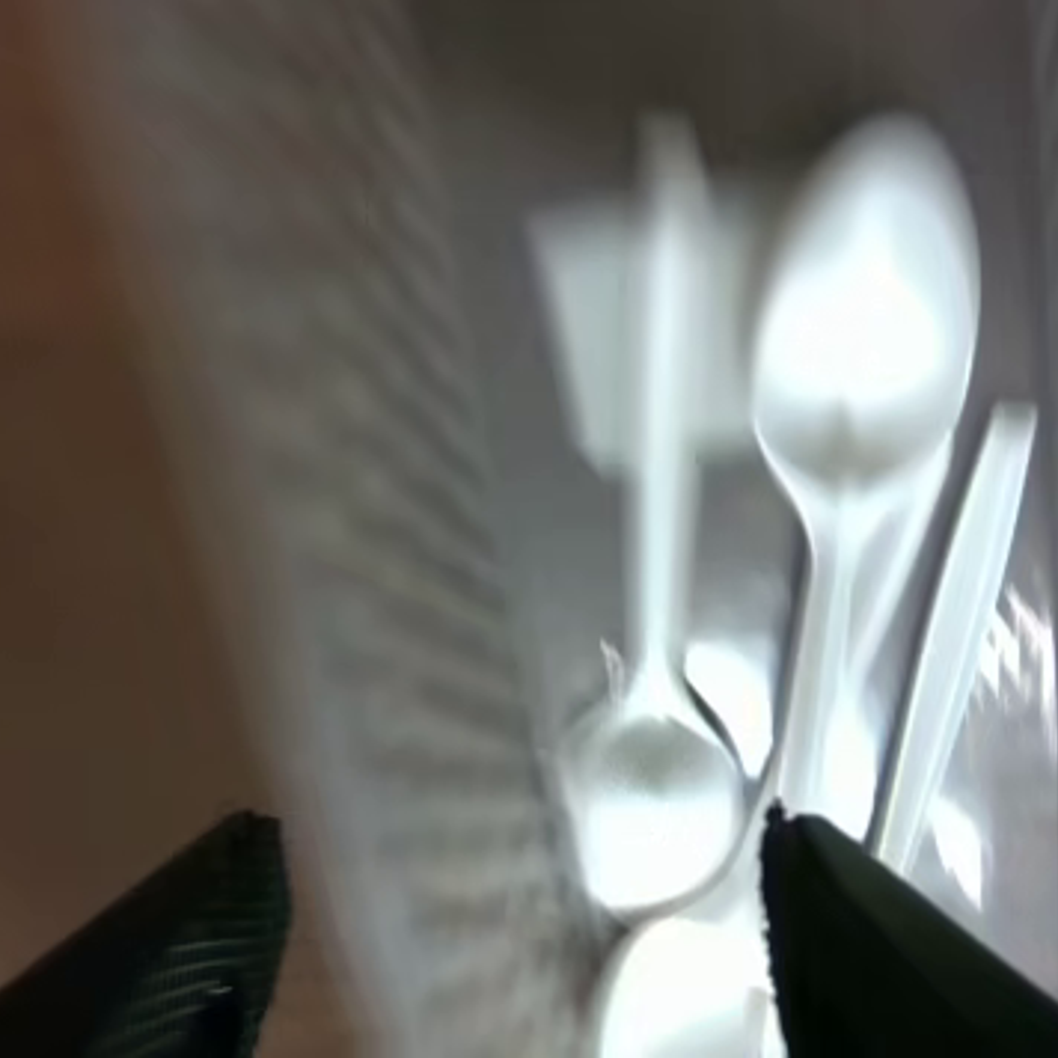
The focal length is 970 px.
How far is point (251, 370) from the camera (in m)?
0.207
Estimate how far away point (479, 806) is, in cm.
22.7
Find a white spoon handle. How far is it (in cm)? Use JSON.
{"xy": [673, 236], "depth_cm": 18.4}
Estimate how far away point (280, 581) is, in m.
0.219
